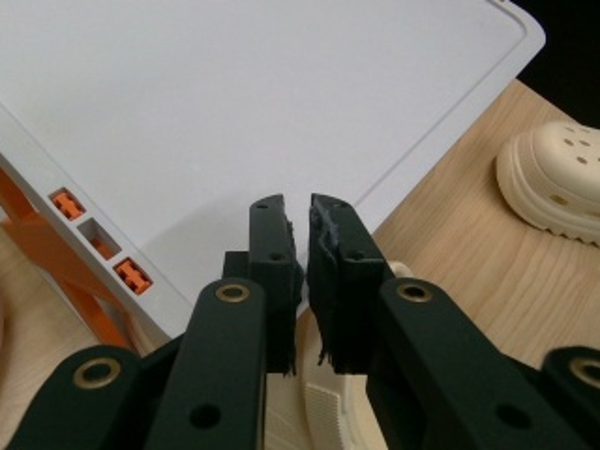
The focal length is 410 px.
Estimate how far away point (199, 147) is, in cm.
12.6
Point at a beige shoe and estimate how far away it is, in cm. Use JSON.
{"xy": [576, 171], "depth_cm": 33.6}
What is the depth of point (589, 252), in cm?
37.8
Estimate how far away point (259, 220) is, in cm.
9.0
